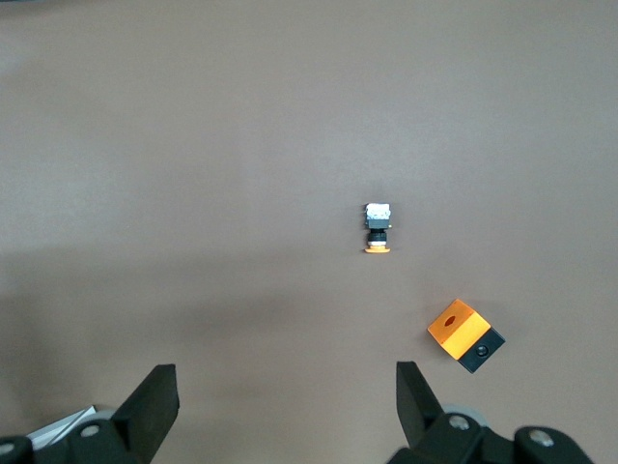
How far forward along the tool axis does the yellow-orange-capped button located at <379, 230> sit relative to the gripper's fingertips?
0.418 m in the pointing direction.
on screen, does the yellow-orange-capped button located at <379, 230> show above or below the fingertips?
In the 2D image, the yellow-orange-capped button located at <379, 230> is above the fingertips.
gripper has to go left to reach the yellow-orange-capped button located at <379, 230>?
Nope
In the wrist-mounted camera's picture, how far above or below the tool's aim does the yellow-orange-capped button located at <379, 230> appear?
Go 0.016 m up.
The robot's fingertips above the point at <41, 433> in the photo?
Yep.
